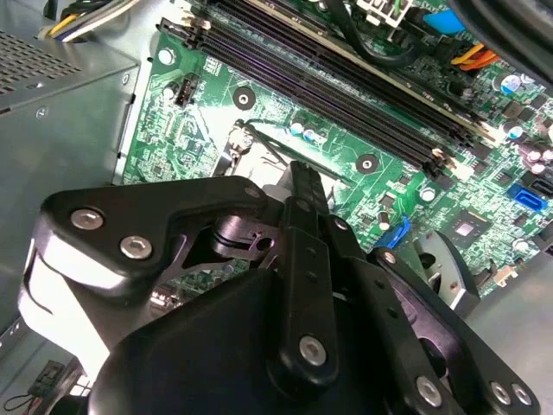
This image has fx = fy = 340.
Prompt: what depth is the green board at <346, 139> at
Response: 0.18m

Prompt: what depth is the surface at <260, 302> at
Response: 0.08m

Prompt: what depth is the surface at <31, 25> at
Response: 0.16m

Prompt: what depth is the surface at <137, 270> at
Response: 0.07m

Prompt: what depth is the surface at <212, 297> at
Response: 0.07m

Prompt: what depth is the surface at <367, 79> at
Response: 0.16m

